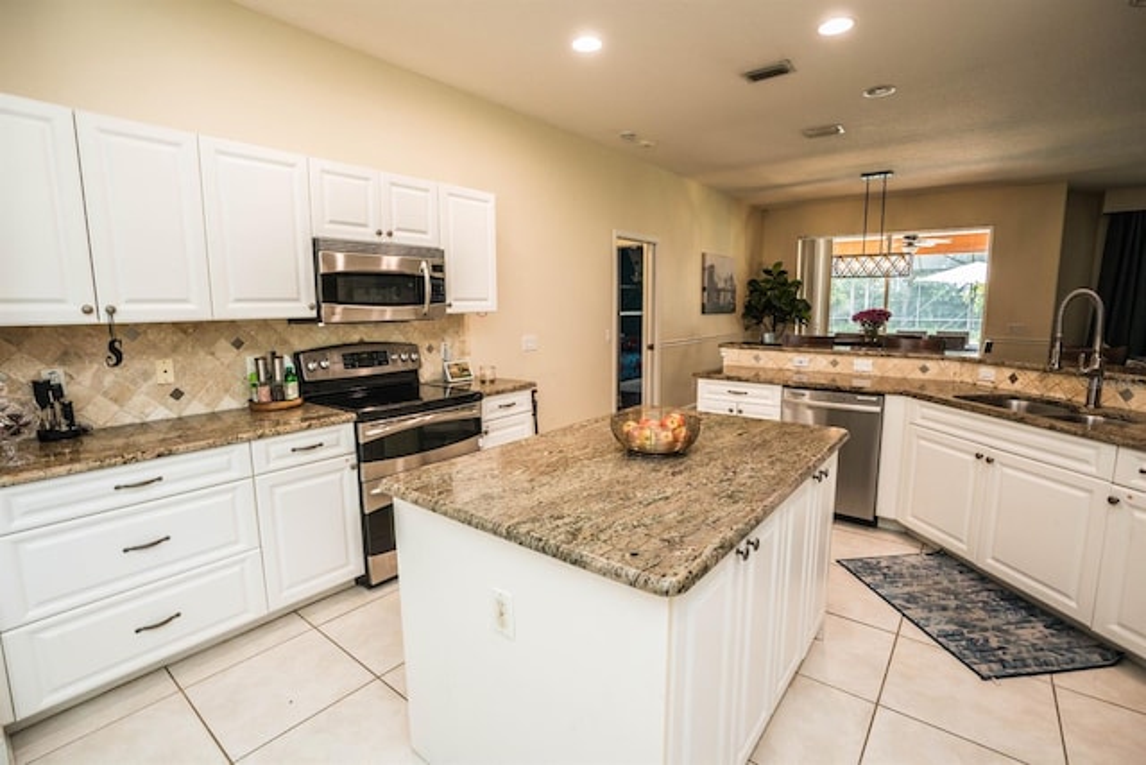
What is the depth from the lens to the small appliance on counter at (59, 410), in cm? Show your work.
Opposite edges: (49, 378), (49, 442)
Real span across the view ~ 24.5 cm
Span in the image = 442 - 378 = 64 px
Focal length ~ 550 px
Distance from the camera = focal length * real span / span in the image = 550 * 24.5 / 64 = 210.5 cm
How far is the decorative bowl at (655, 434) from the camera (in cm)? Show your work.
Opposite edges: (610, 428), (701, 428)
Real span across the view ~ 31.1 cm
Span in the image = 701 - 610 = 91 px
Distance from the camera = focal length * real span / span in the image = 550 * 31.1 / 91 = 188.0 cm
